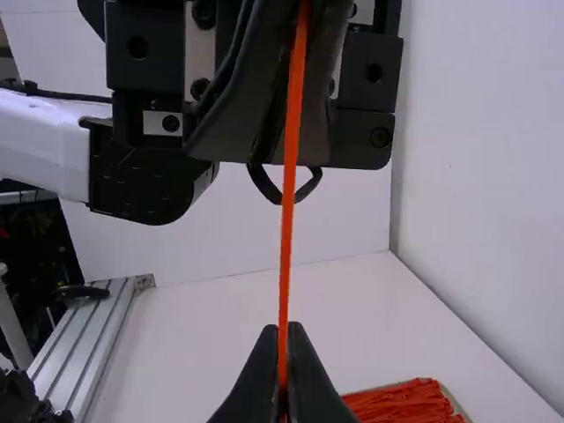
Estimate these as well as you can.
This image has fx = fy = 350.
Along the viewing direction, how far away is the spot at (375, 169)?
12.4 centimeters from the camera.
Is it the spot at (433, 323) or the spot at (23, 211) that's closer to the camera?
That would be the spot at (433, 323).
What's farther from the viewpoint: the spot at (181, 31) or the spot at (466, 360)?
The spot at (466, 360), I'd say.
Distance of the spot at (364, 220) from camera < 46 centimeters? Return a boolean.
False
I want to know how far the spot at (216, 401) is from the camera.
52.7 centimeters, roughly.
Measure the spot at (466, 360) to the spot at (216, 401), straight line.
41.4 centimeters
